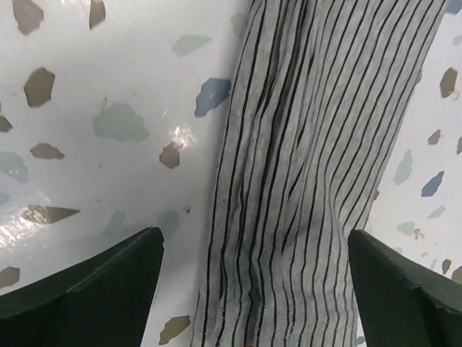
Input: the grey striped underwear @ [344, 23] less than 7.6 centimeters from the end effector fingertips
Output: no
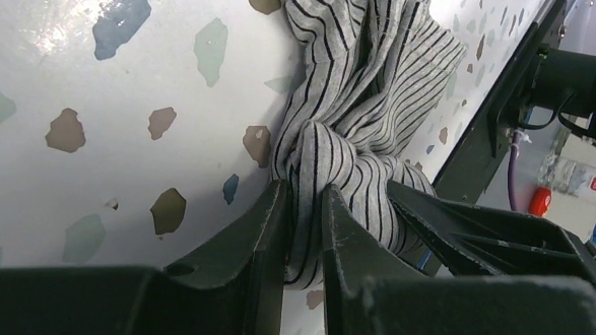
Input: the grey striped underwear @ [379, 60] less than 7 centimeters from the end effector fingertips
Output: yes
